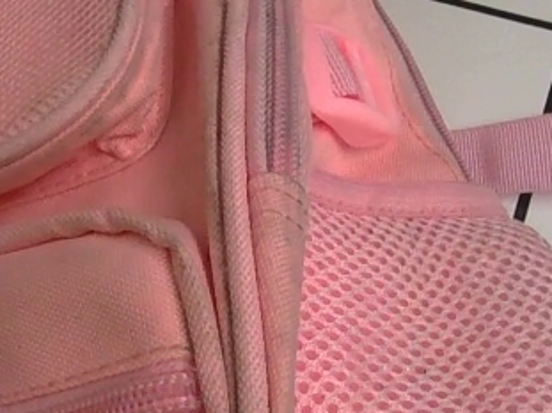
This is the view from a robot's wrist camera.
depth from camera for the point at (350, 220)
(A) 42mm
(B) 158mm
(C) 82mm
B
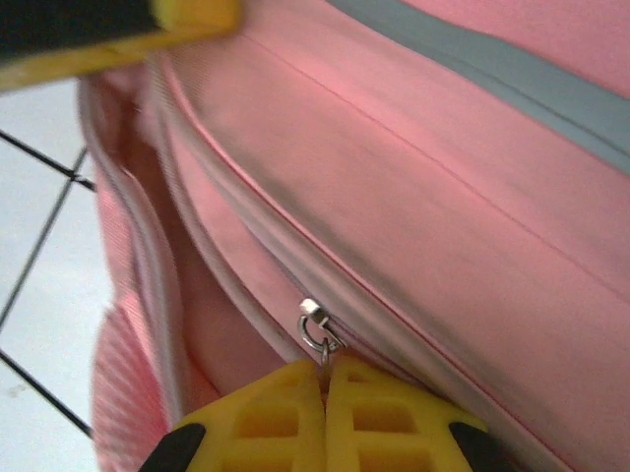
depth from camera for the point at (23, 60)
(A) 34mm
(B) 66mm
B
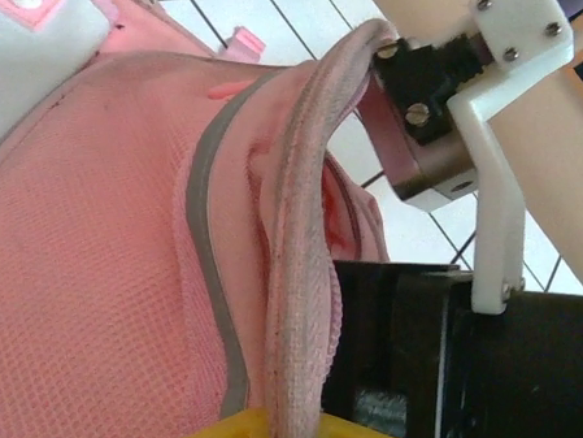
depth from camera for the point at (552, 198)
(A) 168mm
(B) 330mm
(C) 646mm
C
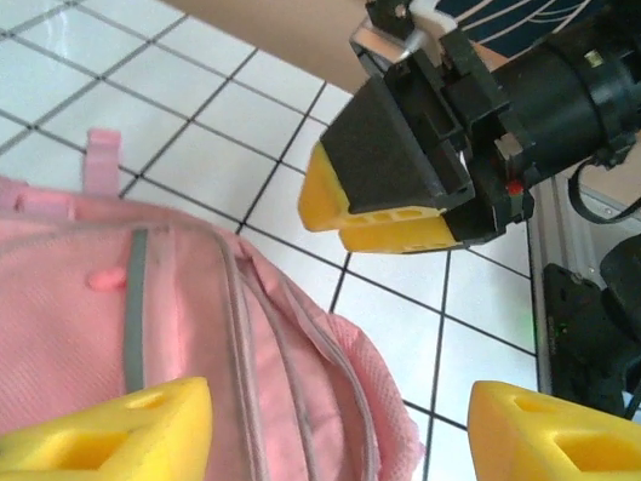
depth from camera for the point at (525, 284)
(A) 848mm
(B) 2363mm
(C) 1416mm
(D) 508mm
D
